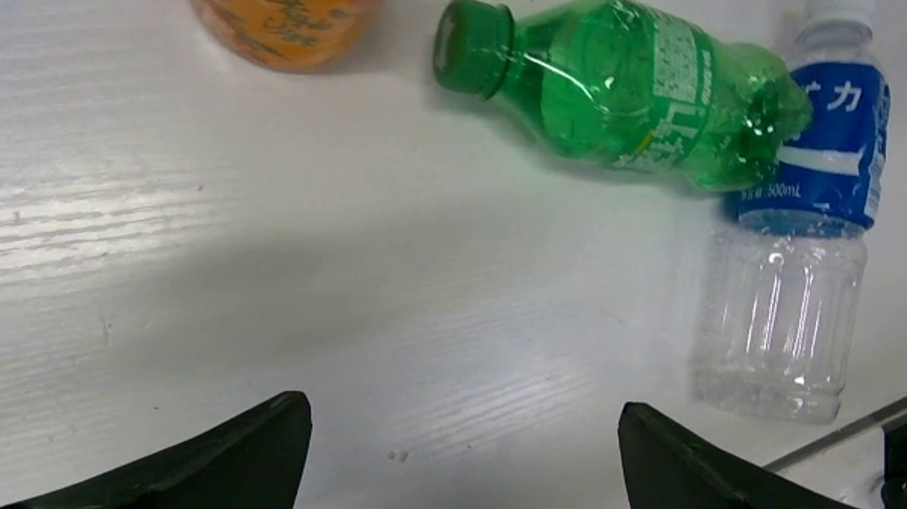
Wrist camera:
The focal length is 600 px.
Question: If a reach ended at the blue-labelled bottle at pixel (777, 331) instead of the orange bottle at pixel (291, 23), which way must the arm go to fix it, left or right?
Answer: left

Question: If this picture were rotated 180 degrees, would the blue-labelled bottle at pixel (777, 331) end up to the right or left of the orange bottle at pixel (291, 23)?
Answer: left

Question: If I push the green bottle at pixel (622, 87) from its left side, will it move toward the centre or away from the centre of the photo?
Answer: away from the centre

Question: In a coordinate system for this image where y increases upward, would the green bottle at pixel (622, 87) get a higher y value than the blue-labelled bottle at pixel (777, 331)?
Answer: yes

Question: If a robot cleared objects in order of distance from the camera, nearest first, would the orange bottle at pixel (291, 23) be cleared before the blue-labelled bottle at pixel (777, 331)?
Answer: yes

